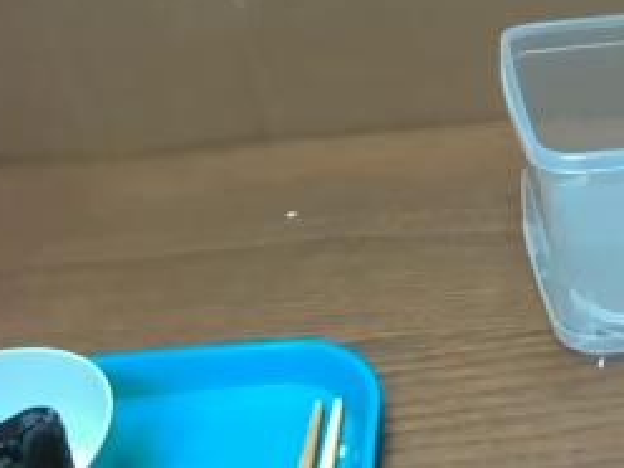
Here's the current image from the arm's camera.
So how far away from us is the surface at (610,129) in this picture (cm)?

48.5 centimeters

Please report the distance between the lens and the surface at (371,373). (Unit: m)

0.371 meters

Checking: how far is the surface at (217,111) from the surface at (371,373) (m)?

0.341 meters

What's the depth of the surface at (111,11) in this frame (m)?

0.626 meters

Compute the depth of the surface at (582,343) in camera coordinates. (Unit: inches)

14.8 inches

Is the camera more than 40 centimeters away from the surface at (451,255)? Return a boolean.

true

